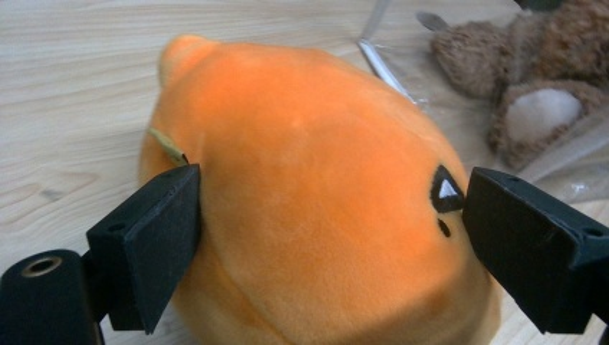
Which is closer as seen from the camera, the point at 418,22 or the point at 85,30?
the point at 85,30

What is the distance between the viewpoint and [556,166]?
0.170 m

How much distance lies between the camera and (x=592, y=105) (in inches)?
8.14

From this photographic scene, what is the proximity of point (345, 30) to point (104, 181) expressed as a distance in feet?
0.867

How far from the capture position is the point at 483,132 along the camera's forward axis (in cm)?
28.0

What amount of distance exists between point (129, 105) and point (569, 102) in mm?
299

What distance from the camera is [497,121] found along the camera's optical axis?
0.263 metres

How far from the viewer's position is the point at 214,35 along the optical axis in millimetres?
263

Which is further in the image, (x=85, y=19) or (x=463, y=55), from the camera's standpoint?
(x=463, y=55)

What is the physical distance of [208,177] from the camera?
0.094 m

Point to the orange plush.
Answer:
(309, 194)

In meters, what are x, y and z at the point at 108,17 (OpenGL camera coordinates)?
(-0.154, 0.121, -0.242)

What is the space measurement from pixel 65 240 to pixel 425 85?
30.2 cm

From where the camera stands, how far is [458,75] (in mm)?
299

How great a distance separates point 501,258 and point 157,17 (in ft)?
0.951

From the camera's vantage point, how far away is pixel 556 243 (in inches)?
2.52

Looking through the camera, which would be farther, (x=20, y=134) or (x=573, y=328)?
(x=20, y=134)

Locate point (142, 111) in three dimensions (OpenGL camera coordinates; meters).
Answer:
(-0.104, 0.040, -0.199)
